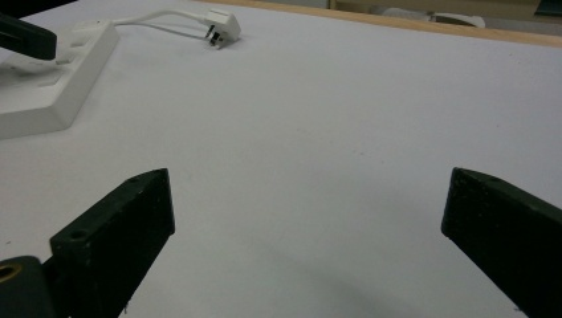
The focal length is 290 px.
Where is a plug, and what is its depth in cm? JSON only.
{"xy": [222, 21], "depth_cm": 32.1}
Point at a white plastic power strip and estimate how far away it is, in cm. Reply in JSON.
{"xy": [45, 86], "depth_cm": 24.7}
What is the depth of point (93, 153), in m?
0.21
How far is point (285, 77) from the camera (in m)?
0.28
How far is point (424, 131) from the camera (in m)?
0.21
